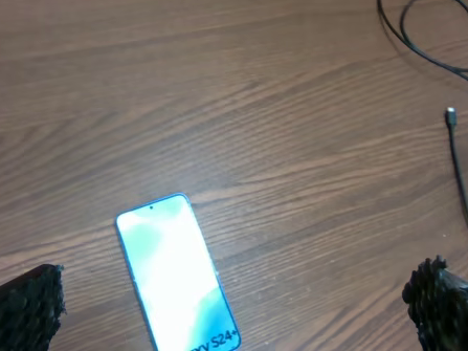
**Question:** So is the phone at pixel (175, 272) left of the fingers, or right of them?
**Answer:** left

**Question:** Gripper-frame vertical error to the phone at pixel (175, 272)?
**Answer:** down 16.7 cm

